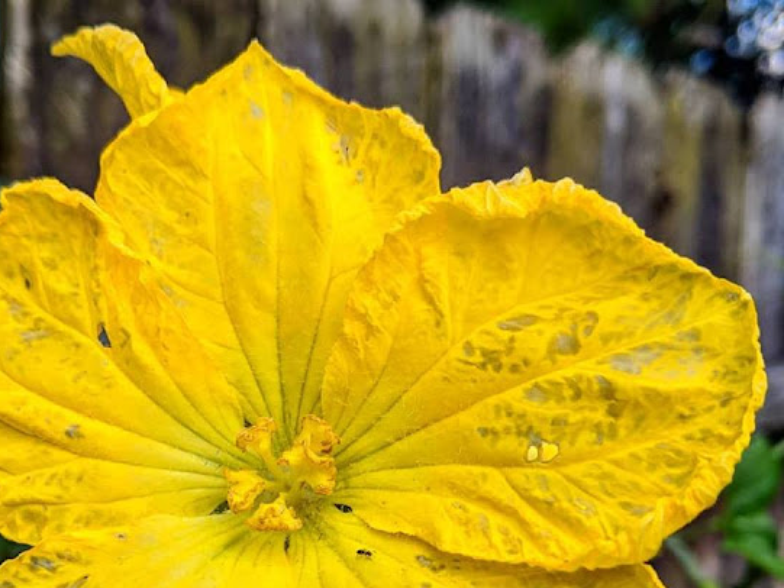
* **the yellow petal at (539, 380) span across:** 3.6 centimeters.
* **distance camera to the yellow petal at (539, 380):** 14.0 centimeters.
